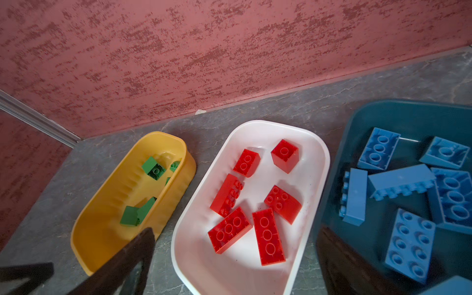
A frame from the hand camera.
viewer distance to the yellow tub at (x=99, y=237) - 0.34 m
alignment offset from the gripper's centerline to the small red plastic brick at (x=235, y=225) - right: 0.01 m / down: 0.13 m
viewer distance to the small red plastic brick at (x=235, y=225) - 0.25 m
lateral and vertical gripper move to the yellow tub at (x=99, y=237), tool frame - left: 0.27 m / down: 0.22 m
